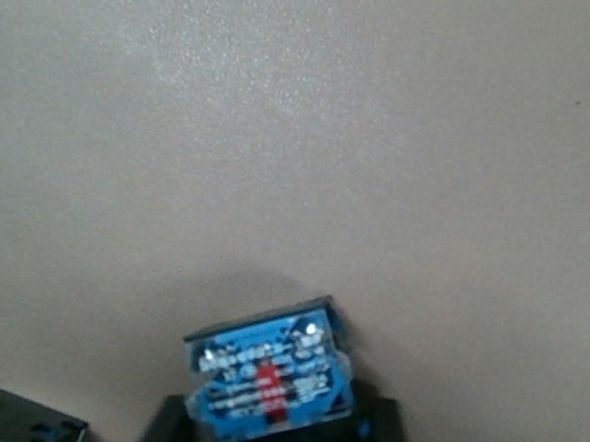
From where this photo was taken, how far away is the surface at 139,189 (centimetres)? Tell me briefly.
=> The range from the camera to the surface at 139,189 is 16.4 centimetres.
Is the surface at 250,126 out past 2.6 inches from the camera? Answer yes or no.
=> yes
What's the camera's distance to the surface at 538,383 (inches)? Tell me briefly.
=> In this image, the depth of the surface at 538,383 is roughly 6.1 inches.
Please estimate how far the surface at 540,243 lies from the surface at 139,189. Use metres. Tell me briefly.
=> Straight-line distance, the surface at 540,243 to the surface at 139,189: 0.107 metres.
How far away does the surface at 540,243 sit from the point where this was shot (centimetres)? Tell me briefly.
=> The range from the camera to the surface at 540,243 is 15.6 centimetres.
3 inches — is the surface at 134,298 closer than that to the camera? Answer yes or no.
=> no
